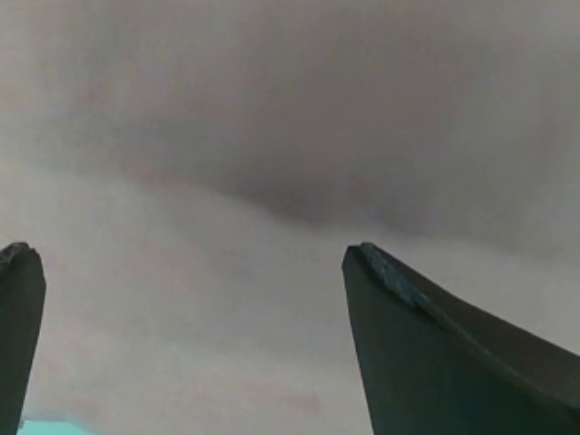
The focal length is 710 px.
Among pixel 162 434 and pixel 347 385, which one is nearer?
pixel 347 385

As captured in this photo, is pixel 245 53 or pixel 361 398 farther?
pixel 361 398

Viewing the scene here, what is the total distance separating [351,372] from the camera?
0.645 ft

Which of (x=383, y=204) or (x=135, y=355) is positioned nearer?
(x=383, y=204)

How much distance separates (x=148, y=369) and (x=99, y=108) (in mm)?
84

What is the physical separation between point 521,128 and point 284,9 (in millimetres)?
55

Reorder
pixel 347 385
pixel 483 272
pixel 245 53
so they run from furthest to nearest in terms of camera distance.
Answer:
pixel 347 385 → pixel 483 272 → pixel 245 53

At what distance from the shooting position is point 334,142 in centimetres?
15.9

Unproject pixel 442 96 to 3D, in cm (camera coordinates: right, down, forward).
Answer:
(3.1, -2.5, 15.1)

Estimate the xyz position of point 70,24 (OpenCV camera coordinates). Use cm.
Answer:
(-4.9, -4.3, 15.2)

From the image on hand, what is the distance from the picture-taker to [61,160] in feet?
0.566

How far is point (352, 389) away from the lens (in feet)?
0.655

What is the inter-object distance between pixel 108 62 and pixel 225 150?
34 millimetres

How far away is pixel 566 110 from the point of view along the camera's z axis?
149mm

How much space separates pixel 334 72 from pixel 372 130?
1.5 centimetres

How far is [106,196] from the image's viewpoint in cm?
17.7

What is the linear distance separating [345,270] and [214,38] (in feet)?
0.191

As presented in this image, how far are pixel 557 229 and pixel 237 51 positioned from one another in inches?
3.17

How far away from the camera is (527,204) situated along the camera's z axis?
162 millimetres

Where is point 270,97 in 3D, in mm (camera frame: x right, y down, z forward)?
(-5, -26, 155)

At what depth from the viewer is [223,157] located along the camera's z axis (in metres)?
0.165

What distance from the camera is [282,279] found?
183 mm

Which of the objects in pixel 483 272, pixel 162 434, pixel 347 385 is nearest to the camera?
pixel 483 272
